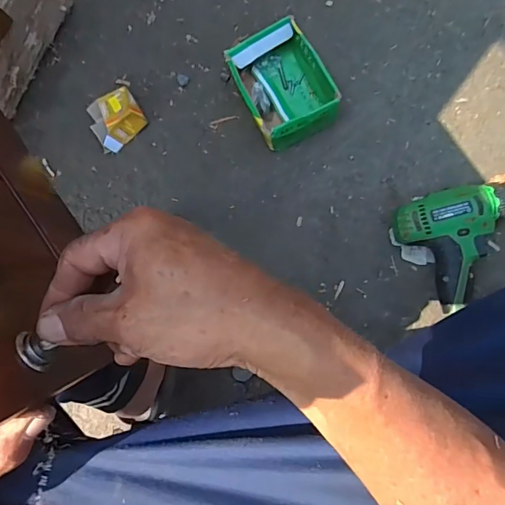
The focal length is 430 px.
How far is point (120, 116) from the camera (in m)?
0.60
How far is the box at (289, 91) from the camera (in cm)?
56.7
